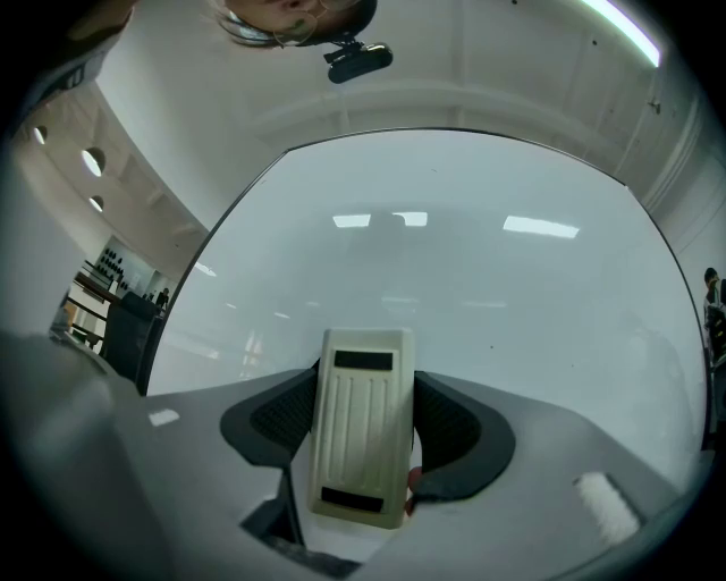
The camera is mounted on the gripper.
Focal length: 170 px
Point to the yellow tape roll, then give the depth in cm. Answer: Not in the image
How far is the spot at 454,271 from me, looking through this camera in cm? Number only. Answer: 15.6
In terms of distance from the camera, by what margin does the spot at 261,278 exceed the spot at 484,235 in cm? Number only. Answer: 3.8
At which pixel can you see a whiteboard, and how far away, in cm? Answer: 454,250, 16.7 centimeters
